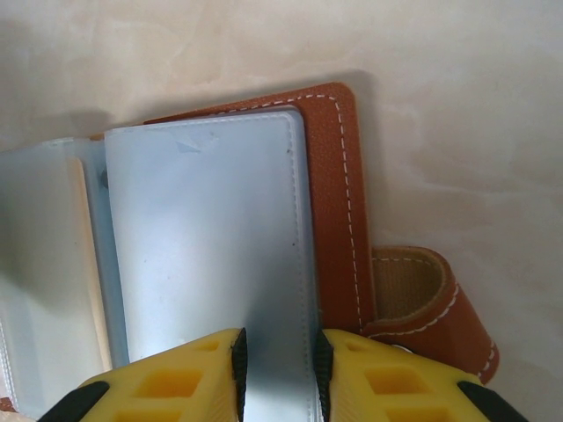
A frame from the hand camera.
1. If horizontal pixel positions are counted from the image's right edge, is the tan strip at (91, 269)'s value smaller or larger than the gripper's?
larger
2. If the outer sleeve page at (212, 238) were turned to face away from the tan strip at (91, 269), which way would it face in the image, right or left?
right
